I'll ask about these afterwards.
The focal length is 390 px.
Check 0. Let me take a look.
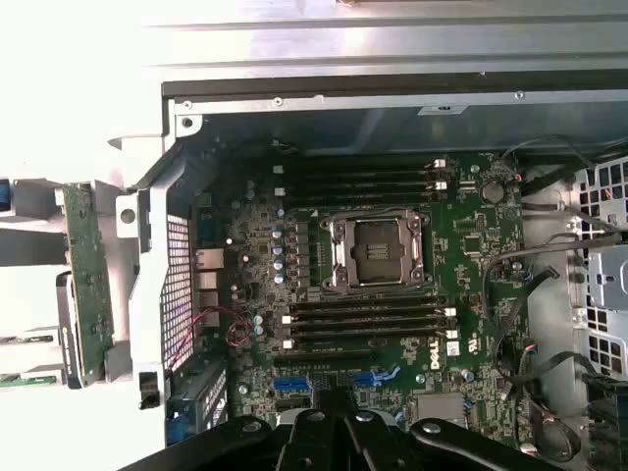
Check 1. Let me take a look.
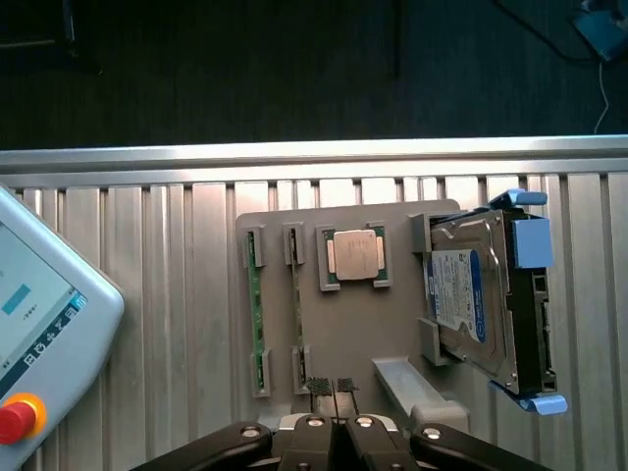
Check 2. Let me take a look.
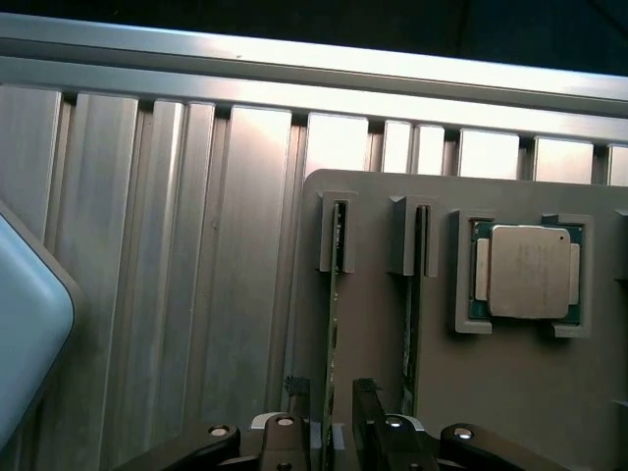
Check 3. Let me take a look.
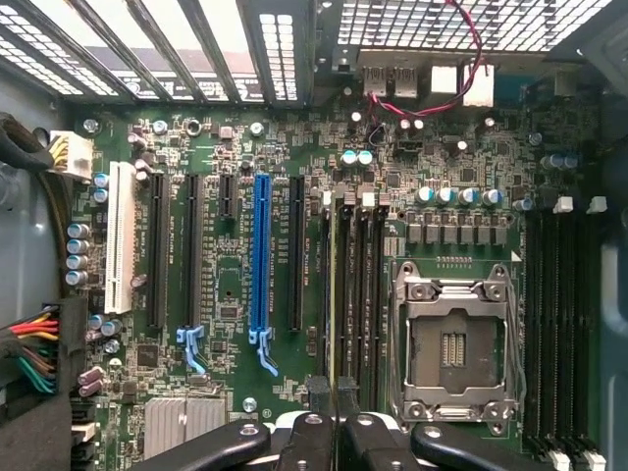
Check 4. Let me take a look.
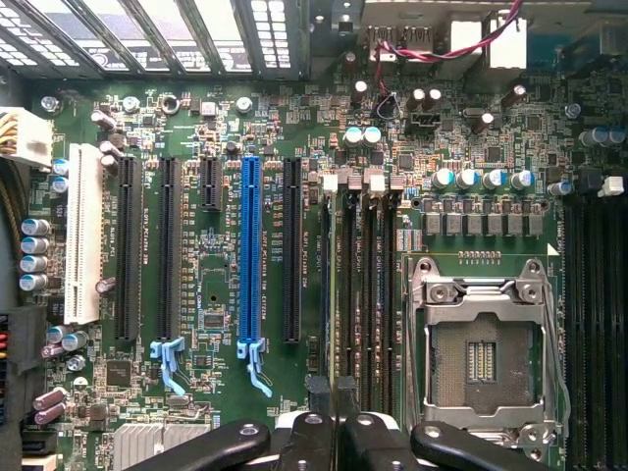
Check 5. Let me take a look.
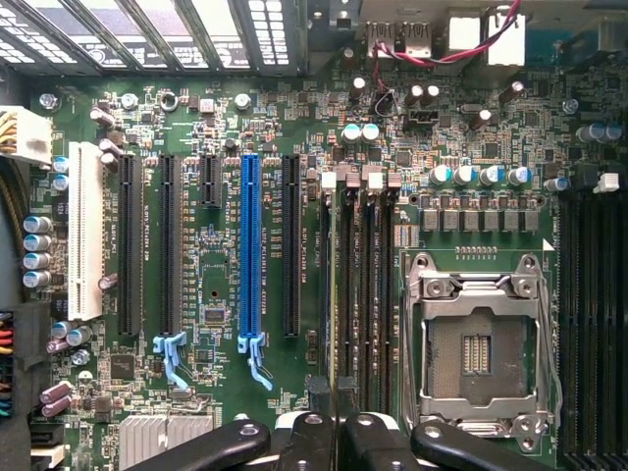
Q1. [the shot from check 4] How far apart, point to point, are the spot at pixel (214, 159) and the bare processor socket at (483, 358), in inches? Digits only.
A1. 6.6

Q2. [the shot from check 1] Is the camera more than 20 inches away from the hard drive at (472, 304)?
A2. no

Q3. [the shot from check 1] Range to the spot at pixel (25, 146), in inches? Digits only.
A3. 46.9

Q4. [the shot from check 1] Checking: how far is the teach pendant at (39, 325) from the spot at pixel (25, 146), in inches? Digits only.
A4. 45.5

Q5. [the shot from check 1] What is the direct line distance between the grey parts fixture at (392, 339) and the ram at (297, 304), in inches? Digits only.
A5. 3.7

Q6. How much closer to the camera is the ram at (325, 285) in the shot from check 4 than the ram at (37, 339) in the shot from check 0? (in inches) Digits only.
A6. 5.8

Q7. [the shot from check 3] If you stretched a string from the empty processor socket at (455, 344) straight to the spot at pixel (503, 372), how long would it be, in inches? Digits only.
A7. 1.3

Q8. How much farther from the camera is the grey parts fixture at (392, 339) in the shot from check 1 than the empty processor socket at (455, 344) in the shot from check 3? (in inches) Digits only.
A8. 4.8

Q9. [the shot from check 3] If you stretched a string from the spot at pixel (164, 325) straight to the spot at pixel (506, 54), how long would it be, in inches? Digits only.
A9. 9.6

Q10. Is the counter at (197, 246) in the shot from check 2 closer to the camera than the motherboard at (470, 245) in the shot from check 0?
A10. yes

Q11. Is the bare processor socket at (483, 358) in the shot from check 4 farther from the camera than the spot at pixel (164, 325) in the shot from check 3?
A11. no

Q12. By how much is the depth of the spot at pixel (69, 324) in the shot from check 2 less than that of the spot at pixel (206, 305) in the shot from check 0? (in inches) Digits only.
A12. 7.1

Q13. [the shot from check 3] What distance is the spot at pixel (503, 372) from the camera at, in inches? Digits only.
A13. 8.9

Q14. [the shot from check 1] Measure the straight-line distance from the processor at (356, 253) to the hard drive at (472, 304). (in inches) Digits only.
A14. 4.5

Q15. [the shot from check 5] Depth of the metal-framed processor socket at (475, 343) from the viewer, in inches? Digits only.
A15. 7.9

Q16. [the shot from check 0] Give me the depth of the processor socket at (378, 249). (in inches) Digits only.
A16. 14.2

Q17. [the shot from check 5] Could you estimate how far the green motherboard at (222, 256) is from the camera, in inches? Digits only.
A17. 7.9

